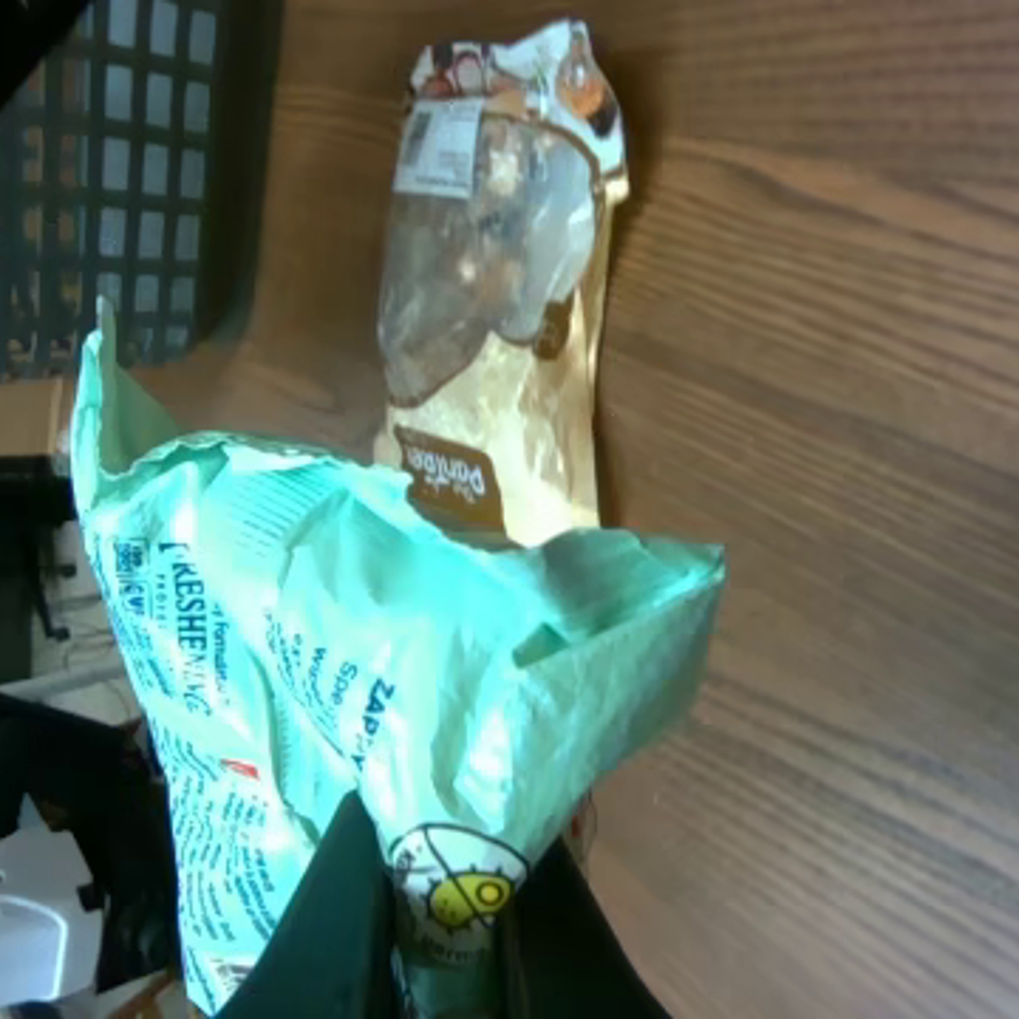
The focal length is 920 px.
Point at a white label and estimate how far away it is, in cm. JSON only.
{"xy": [434, 171], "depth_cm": 39.0}
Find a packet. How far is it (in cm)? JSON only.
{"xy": [510, 174], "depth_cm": 37.2}
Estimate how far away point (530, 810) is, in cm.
7.8
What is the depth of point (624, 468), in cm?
36.6
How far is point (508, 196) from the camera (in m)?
0.376
